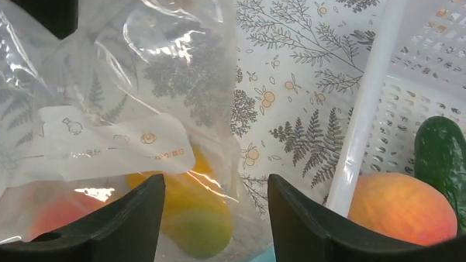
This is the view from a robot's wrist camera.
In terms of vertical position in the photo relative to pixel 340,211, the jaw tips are further up.
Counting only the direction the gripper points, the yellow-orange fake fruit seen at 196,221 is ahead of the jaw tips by 0.033m.
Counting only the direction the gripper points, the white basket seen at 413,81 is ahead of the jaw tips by 0.166m.
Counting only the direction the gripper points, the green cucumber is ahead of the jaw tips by 0.078m.
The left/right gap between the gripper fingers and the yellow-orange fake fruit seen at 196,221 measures 0.017m left.
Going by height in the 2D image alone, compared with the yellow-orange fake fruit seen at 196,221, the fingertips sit higher.
